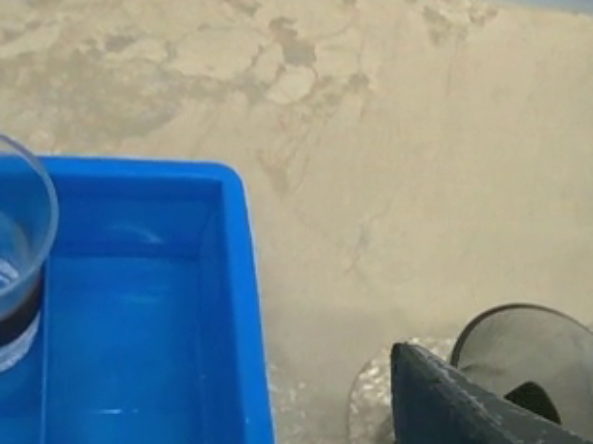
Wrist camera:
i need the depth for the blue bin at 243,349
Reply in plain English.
Along the camera's viewing axis, the blue bin at 243,349 is 31.7 cm out.
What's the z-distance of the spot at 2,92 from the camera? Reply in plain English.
Looking through the camera, the spot at 2,92 is about 45.0 cm away.
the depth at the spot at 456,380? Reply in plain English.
In this image, the depth of the spot at 456,380 is roughly 12.0 cm.
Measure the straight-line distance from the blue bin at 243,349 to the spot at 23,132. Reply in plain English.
The blue bin at 243,349 and the spot at 23,132 sit about 21.7 cm from each other.
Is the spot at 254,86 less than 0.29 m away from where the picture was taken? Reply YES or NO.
NO.
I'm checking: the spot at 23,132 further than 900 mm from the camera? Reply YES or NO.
NO.
